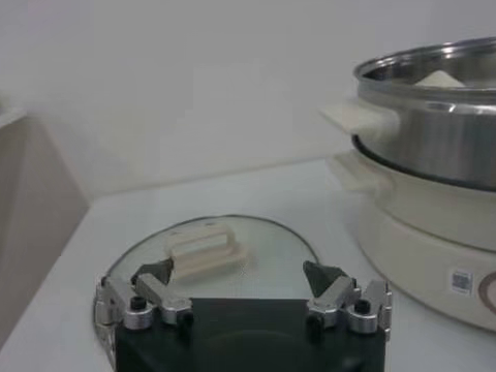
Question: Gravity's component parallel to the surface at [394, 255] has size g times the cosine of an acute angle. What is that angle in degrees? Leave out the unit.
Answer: 0

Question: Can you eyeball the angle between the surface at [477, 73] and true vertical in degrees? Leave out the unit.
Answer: 11

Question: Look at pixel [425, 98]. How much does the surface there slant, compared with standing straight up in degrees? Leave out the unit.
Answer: 4

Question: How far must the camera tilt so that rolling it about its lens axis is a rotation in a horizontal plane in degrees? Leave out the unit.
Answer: 62

